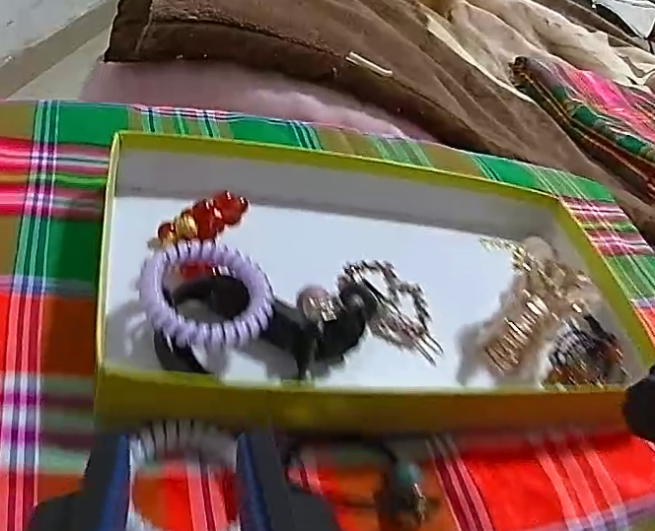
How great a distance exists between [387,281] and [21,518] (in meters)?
0.188

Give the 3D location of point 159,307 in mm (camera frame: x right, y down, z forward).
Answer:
(-61, 15, 214)

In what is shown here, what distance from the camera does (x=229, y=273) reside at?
0.244 meters

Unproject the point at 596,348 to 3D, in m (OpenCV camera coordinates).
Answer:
(0.150, 0.042, 0.309)

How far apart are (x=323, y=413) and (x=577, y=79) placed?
0.816m

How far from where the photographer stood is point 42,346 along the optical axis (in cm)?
21.3

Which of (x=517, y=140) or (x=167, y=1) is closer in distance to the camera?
(x=167, y=1)

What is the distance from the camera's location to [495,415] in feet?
0.795

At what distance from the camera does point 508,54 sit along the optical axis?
2.947ft

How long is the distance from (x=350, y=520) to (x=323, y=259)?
0.139m

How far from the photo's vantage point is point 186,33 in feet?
1.512

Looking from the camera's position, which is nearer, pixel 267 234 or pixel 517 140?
pixel 267 234

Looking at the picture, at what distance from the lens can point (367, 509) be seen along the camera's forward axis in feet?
0.684

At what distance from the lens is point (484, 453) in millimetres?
246

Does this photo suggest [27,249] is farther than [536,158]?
No

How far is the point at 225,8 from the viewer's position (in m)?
0.482

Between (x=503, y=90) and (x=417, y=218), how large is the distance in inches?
17.52

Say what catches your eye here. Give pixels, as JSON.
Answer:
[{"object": "brown blanket", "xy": [387, 19]}, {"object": "white spiral hair tie", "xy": [184, 501]}, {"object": "purple spiral hair tie", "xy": [204, 295]}]
